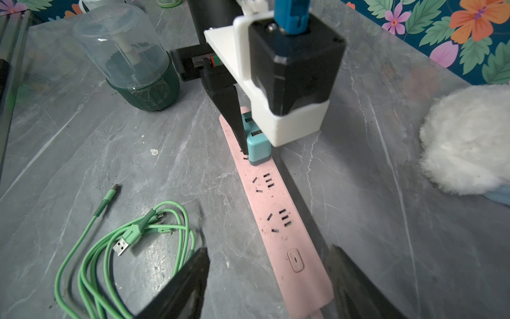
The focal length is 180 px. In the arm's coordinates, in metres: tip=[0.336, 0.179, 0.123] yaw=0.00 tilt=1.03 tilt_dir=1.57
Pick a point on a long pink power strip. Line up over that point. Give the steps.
Long pink power strip: at (298, 268)
Where the gripper would land: (262, 266)
Error right in the picture ~ 0.033 m
Error up in the picture ~ -0.002 m
Picture right, in the arm's axes = (cos(yaw), sin(yaw)) = (cos(0.00), sin(0.00)) = (1.000, 0.000)
Picture up, in the arm's axes = (-sin(yaw), cos(yaw)) = (0.000, 1.000)
Move = error right * picture right + error up * picture up = 0.033 * (1.000, 0.000) + (-0.002) * (0.000, 1.000) = (0.033, -0.002) m
New position = tip + move = (0.336, 0.179) + (0.033, -0.002) = (0.369, 0.177) m
Length of the move = sqrt(0.033**2 + (-0.002)**2) = 0.033 m
Lined up before moving (within 0.02 m)? 0.033 >= 0.02, so no
